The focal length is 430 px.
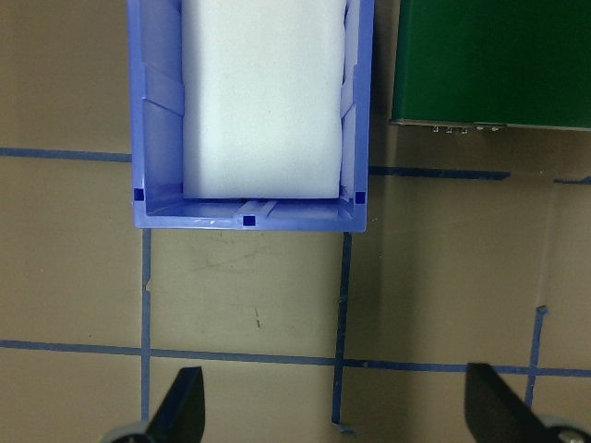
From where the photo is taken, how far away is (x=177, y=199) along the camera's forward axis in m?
0.45

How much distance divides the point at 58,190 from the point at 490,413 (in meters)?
0.52

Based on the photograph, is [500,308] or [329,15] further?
[500,308]

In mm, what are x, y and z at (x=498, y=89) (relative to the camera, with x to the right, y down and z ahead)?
(192, -128, 411)

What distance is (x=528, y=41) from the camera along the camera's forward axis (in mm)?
406

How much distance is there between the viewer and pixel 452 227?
1.639 feet

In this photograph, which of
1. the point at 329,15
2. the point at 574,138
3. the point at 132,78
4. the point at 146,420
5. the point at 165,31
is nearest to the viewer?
the point at 132,78

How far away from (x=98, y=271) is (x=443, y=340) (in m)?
0.43

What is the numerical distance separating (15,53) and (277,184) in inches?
13.30

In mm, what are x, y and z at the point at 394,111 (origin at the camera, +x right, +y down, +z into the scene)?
(94, -109, 421)

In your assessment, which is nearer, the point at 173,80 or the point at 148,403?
the point at 173,80

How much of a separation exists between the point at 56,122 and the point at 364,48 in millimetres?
366

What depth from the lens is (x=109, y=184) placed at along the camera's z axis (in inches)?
19.77

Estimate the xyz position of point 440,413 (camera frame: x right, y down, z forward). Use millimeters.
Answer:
(176, 239, 530)

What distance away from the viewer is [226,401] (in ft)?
1.76

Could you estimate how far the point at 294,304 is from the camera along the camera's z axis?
0.52 m

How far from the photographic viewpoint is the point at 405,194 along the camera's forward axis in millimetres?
496

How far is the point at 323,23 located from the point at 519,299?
1.268 feet

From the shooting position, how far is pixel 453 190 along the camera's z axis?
494 mm

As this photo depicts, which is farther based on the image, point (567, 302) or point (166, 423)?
point (567, 302)

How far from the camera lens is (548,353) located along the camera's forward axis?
1.696 ft

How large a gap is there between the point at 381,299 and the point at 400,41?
285mm

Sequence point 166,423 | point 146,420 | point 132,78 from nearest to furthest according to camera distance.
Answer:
1. point 166,423
2. point 132,78
3. point 146,420
